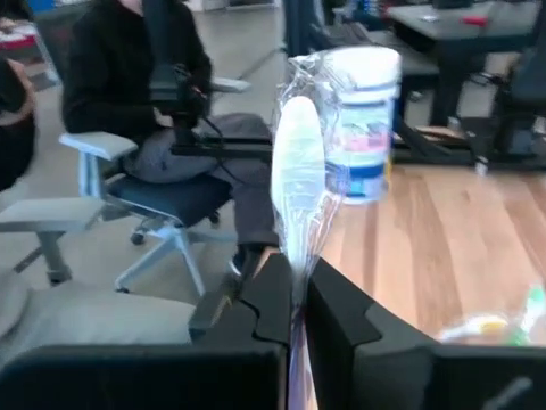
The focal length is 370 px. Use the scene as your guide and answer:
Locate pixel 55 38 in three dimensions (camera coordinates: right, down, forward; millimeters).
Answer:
(-720, -550, 1187)

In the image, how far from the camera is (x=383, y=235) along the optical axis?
51.5 cm

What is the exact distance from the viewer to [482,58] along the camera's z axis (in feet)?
3.049

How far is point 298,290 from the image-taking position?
3.58 inches

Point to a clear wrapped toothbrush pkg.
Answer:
[298,171]

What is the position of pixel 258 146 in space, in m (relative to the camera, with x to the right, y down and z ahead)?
(-0.030, -0.118, 0.749)

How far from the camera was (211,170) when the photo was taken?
133.6cm

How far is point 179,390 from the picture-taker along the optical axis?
0.035m

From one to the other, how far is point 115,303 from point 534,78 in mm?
815

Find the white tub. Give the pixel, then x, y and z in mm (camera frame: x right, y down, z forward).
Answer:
(363,108), at (119, -127, 493)

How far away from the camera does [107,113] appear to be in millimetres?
1120

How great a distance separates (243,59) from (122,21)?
3457 millimetres

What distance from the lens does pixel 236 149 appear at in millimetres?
755

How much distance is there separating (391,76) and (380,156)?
111 millimetres

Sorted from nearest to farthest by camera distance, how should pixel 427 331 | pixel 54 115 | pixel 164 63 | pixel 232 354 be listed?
pixel 232 354 → pixel 427 331 → pixel 164 63 → pixel 54 115

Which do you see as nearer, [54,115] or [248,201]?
[248,201]

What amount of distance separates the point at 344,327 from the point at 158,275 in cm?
178.2

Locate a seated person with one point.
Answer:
(141,80)

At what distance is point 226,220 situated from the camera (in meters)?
1.902

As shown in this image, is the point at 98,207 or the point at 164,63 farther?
the point at 98,207
